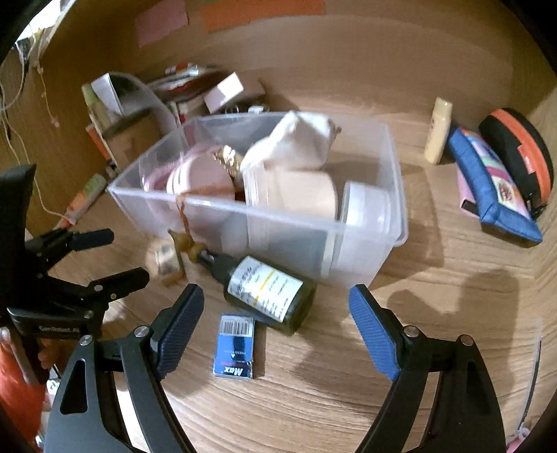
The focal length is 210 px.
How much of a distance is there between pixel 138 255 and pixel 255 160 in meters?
0.171

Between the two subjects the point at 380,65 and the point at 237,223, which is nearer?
the point at 237,223

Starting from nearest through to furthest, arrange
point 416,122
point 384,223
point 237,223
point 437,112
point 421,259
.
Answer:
point 384,223
point 237,223
point 421,259
point 437,112
point 416,122

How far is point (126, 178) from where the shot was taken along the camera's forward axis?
0.184 m

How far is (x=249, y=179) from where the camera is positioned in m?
0.147

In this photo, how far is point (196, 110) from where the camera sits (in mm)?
287

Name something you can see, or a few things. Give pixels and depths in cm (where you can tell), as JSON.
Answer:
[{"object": "orange-black case", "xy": [522, 149]}, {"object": "dark green bottle", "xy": [268, 296], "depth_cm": 12.3}, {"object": "clear small block", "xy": [167, 261]}, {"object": "cream bottle", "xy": [438, 130], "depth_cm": 21.0}, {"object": "small blue box", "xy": [235, 346], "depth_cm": 13.2}, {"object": "white cloth", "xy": [296, 139], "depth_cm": 14.6}]

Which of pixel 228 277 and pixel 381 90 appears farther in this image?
pixel 381 90

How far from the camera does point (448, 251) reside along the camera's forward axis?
0.527ft

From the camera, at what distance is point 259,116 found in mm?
231

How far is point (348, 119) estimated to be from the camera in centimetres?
19.7

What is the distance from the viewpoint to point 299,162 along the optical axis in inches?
6.23

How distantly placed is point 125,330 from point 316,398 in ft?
0.575

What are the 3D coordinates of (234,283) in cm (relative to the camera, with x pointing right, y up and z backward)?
(-2.6, -3.3, -13.2)

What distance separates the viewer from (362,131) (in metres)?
0.201

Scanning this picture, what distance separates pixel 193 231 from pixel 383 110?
32.2cm

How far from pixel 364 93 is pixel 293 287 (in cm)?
31.0

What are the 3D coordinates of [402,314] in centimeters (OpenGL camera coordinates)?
(9.7, -6.3, -13.5)
